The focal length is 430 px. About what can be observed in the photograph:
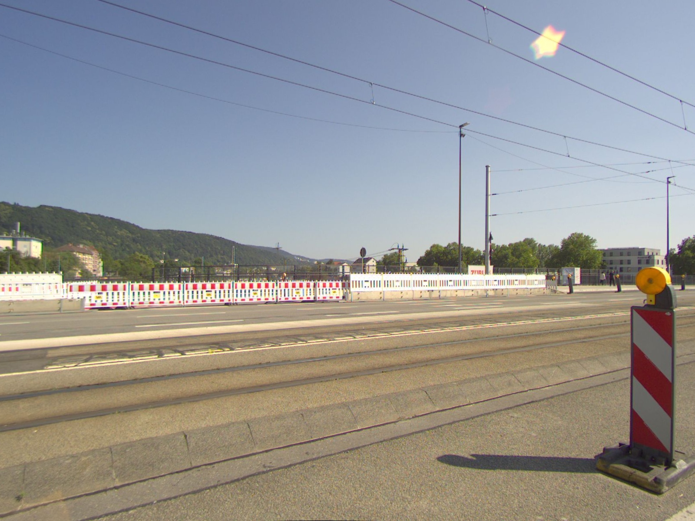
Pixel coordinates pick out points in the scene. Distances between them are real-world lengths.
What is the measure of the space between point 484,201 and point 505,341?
2874cm

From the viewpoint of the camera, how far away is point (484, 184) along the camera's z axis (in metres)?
34.7

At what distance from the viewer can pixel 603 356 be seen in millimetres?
6718

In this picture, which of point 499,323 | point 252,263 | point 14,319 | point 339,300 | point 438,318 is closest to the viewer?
point 499,323

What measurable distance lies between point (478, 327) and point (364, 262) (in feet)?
80.2

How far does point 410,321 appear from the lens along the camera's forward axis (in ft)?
34.8

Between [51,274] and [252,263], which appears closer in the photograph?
[51,274]

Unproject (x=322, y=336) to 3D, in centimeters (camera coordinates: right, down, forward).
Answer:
(-46, 137, 793)

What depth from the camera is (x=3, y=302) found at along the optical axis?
47.8 ft

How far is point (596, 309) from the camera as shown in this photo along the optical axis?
13927 millimetres

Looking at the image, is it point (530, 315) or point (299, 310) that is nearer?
point (530, 315)

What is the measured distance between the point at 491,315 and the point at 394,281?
490 inches

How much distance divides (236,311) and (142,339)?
285 inches

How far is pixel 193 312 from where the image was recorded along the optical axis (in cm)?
1450

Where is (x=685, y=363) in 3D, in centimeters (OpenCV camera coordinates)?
(524, 154, 693)

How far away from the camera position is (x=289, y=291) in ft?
76.6

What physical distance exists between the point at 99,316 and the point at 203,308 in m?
4.03

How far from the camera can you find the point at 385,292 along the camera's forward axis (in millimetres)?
23956

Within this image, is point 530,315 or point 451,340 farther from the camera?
point 530,315

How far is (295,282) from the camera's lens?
21.5 meters

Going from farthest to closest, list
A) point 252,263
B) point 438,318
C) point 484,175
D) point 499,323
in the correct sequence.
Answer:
point 484,175
point 252,263
point 438,318
point 499,323

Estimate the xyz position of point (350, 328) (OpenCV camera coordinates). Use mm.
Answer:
(56, 1425, 9310)

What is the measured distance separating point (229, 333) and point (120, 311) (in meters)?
8.78
